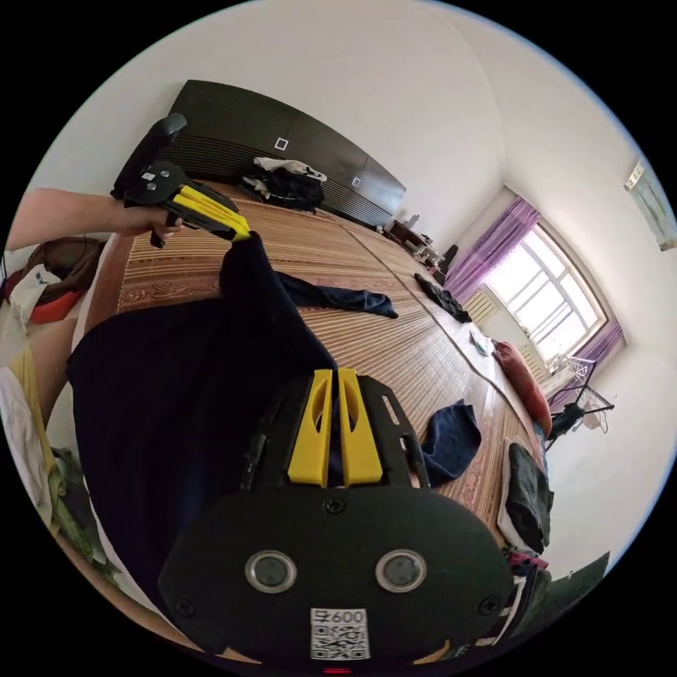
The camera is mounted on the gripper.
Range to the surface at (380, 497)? approximately 4.5cm
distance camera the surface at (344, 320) approximately 52.2cm
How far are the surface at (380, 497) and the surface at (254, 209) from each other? approximately 100.7cm
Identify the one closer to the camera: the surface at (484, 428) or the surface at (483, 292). the surface at (484, 428)
